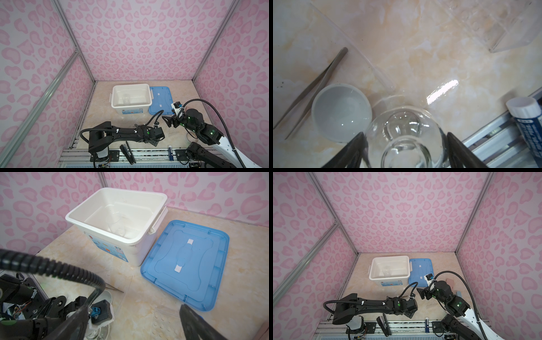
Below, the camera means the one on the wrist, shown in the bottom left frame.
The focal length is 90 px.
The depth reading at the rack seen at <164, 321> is 28 cm.
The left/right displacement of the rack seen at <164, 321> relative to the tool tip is 9 cm right.
